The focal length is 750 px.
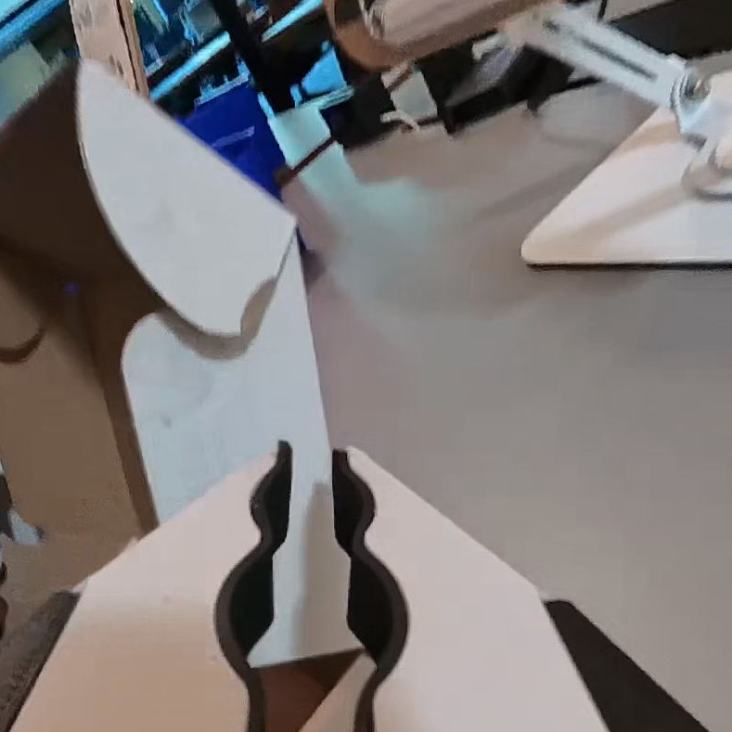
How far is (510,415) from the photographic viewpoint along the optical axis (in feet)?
1.07

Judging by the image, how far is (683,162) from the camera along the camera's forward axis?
1.379 feet

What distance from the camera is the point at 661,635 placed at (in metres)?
0.20

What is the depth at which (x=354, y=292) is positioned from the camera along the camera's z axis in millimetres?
540

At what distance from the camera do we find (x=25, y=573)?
0.47 m

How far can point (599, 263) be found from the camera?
1.260 ft

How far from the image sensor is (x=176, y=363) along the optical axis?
156 mm

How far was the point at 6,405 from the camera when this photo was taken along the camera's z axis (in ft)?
0.88

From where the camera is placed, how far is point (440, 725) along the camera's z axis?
7.1 centimetres
